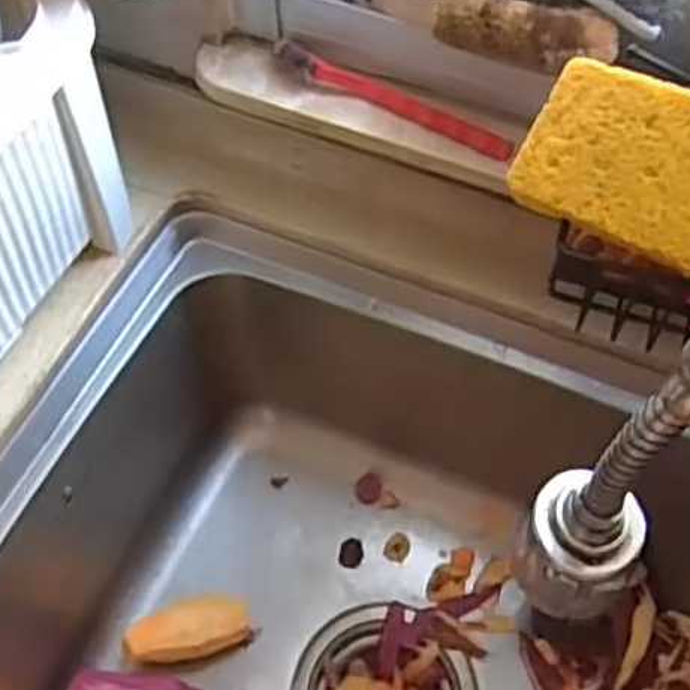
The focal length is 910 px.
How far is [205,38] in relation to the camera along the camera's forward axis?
61.5cm

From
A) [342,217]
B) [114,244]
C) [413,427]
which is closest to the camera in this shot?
[114,244]

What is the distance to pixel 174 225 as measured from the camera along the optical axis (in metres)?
0.656

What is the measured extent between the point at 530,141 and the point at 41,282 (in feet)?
1.063

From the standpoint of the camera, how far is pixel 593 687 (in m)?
0.714

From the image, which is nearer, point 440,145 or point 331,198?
point 440,145

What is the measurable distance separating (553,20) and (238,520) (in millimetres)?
483

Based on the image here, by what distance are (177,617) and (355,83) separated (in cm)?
41.0

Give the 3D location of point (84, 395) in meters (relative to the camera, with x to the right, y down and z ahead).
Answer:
(-0.170, 0.033, 0.611)

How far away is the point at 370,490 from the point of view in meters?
0.793

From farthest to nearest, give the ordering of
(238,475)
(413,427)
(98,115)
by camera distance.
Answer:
(413,427) → (238,475) → (98,115)

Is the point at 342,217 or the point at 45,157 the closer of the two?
the point at 45,157

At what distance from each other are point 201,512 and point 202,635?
105 millimetres

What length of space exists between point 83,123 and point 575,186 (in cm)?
29.6

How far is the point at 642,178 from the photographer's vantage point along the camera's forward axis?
366 mm

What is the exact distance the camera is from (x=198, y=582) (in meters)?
0.754

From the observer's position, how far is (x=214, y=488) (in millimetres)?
779

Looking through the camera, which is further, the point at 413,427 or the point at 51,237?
the point at 413,427

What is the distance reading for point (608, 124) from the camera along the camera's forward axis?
37.6cm

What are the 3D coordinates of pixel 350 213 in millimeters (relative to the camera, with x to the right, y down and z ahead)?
(5, -98, 677)

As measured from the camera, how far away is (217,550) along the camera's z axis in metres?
0.769

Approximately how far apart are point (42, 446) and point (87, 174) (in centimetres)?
17.4

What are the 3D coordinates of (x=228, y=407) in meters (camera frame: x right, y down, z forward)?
(-0.100, 0.054, 0.794)
